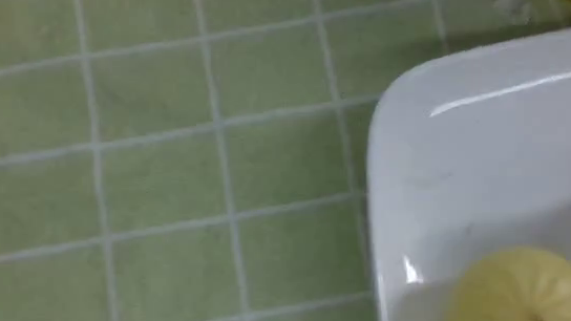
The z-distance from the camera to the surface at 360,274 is 36.1 centimeters.
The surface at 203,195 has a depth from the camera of 37.5 centimeters.
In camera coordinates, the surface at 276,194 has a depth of 37.4 centimeters.
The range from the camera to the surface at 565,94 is 36.8 centimeters.
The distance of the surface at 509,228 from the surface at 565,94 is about 5.8 centimeters.
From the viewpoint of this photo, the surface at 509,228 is 35.4 centimeters away.
